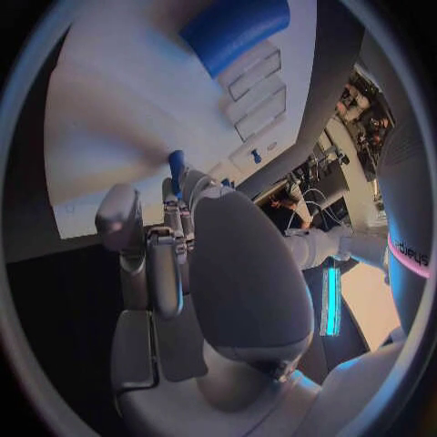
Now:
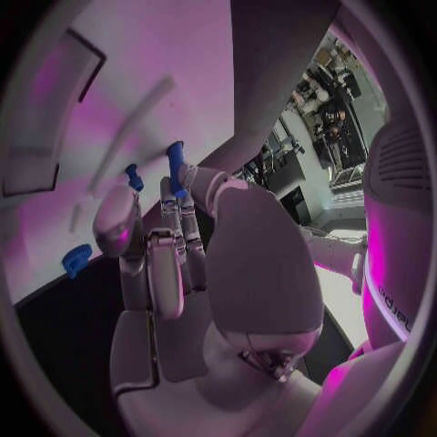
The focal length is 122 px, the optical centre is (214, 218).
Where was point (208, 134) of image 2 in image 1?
[284, 140]
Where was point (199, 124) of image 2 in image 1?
[284, 134]
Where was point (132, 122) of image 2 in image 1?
[267, 128]
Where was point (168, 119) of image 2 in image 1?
[276, 130]
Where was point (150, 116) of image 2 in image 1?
[272, 127]
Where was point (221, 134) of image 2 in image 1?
[289, 141]
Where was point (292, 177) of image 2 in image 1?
[336, 187]
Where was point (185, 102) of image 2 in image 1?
[284, 123]
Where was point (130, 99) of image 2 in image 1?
[271, 119]
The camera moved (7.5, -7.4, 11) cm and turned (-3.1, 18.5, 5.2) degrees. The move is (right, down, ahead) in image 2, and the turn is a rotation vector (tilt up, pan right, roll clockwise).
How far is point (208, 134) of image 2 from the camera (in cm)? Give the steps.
Match in image 1: (284, 140)
Lens distortion: too large to triangulate
Estimated depth ≈ 15.2 cm
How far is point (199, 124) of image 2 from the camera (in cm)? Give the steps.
Match in image 1: (284, 134)
Lens distortion: too large to triangulate
Estimated depth ≈ 12.2 cm
